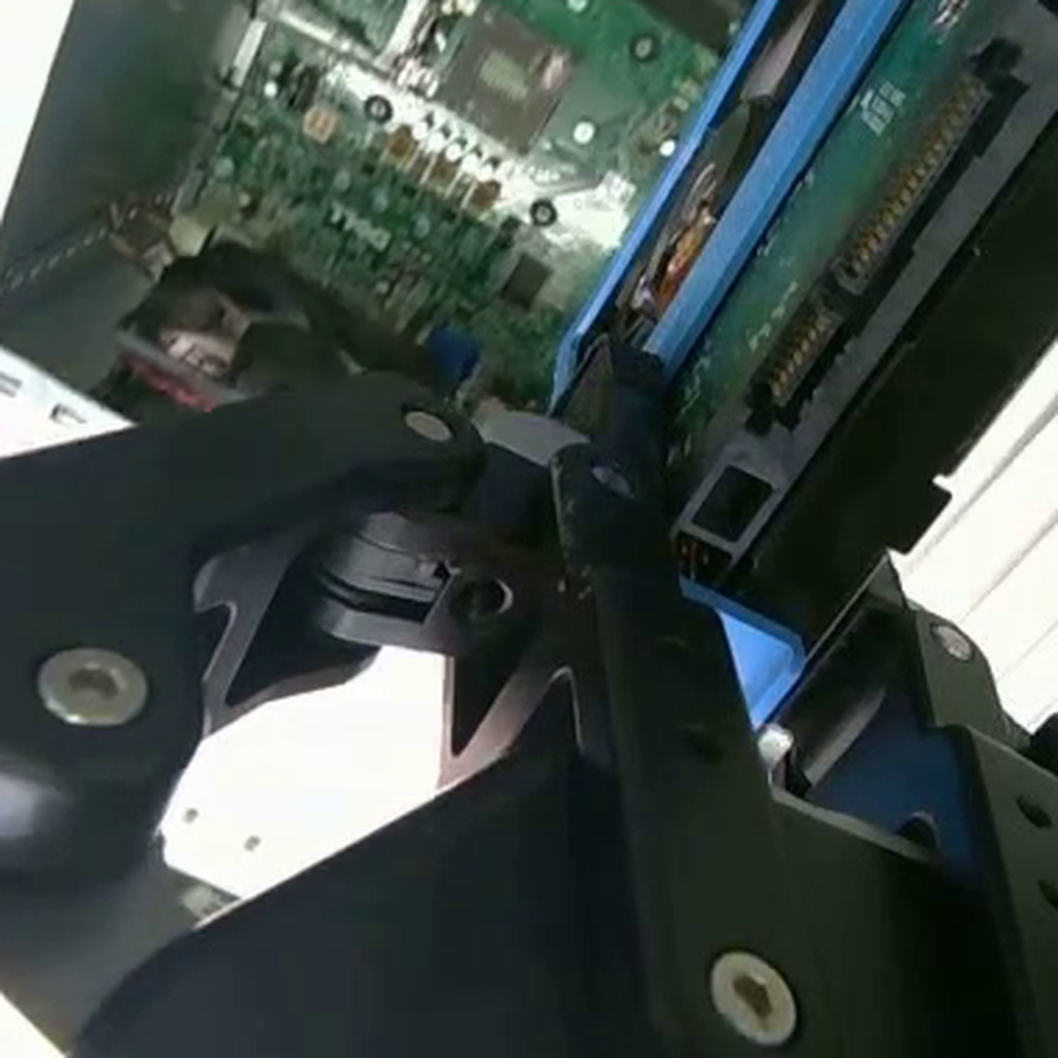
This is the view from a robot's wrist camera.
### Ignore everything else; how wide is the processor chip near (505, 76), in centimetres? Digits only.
4.1

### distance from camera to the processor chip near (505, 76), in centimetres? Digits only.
42.0

